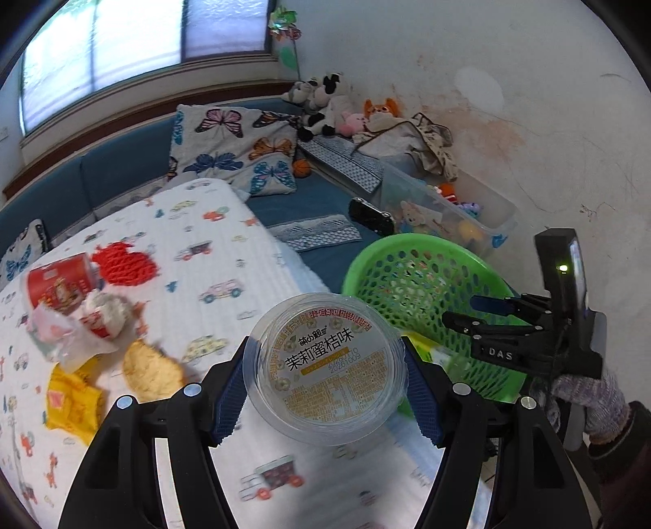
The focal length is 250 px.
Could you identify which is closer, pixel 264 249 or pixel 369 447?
pixel 369 447

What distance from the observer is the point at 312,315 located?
0.114 meters

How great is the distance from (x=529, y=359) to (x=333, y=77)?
1.254 metres

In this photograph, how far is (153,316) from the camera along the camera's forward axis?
0.762ft

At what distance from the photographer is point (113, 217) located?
13.80 inches

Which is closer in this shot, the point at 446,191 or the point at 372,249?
the point at 372,249

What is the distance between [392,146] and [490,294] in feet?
2.389

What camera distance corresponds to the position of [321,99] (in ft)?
3.236

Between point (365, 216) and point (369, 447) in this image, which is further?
point (365, 216)

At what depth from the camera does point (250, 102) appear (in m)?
0.994

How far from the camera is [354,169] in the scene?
93.5cm

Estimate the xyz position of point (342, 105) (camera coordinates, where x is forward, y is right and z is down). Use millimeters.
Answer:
(973, 82, -803)

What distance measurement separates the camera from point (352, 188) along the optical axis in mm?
990

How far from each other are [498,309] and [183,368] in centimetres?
33.8

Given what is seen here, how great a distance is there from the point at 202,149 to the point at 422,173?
35.09 inches

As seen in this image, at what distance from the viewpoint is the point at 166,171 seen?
892 mm

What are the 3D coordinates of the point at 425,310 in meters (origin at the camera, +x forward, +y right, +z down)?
(0.434, 0.186, 0.061)
